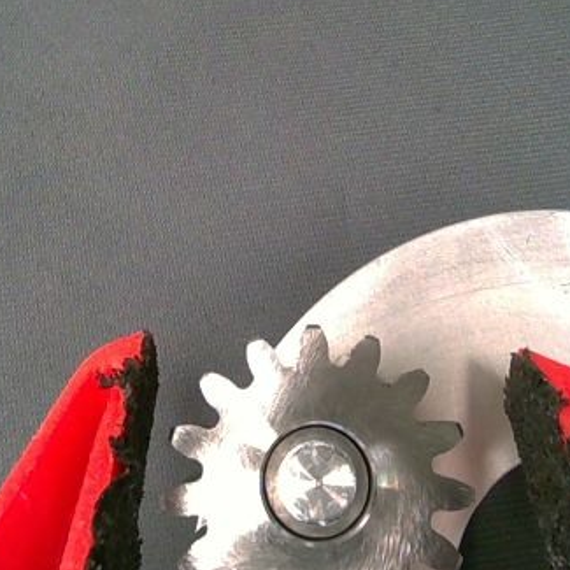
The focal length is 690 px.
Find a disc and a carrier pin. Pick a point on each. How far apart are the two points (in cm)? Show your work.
Disc: pixel (539, 295), depth ≈ 12.2 cm
Carrier pin: pixel (320, 486), depth ≈ 8.3 cm
Offset across the image ≈ 4.6 cm
Depth offset = 12.2 − 8.3 = 3.9 cm
Total distance = √(offset across the image² + depth offset²) = √(4.6² + 3.9²) = 6.0 cm
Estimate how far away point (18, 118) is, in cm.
14.1
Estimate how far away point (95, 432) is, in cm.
7.6
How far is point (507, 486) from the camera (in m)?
0.115
